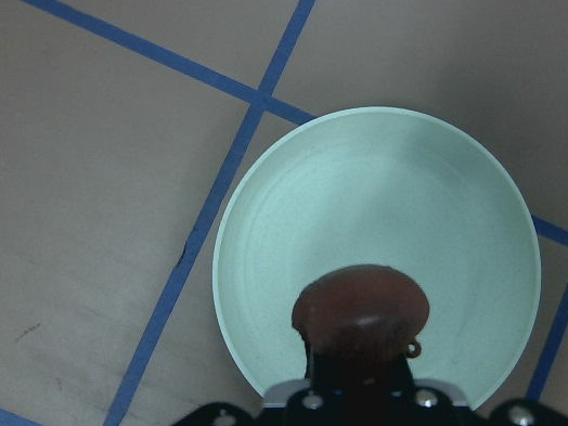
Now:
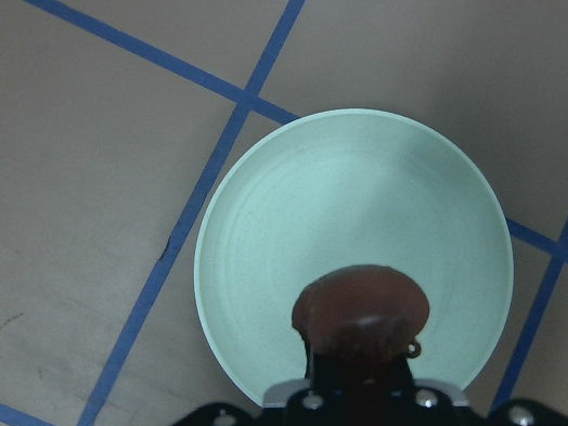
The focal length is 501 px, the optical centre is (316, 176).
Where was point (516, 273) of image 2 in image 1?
[542, 272]
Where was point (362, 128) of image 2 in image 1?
[381, 126]
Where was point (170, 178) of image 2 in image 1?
[185, 183]
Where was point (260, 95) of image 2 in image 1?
[274, 96]
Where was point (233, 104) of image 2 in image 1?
[246, 105]
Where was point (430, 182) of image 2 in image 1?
[452, 180]
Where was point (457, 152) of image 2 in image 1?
[480, 149]
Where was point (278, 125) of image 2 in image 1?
[294, 125]
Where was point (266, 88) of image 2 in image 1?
[279, 88]
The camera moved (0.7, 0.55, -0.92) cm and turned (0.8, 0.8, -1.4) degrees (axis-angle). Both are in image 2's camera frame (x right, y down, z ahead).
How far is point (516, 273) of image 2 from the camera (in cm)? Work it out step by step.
In image 1: (542, 272)
Lens distortion: small
Without the rotation = (542, 272) rotated by (-0.8, -0.8, 1.4) degrees = (532, 284)
Shift in x = 532 - 516 = 16 px
Pixels from centre = 532 - 316 = 216 px
Depth = (focal length · move right - pixels from centre · move ahead) / shift = (501 · 0.7 - 216 · (-0.92)) / 16 = (350.7 - (-198.72)) / 16 = 549.42 / 16 = 34.3 cm
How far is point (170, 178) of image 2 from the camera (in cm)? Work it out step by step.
In image 1: (185, 183)
Lens distortion: small
Without the rotation = (185, 183) rotated by (-0.8, -0.8, 1.4) degrees = (177, 187)
Shift in y = 187 - 178 = 9 px, too small to triangulate
Estimated depth ≈ 32.5 cm
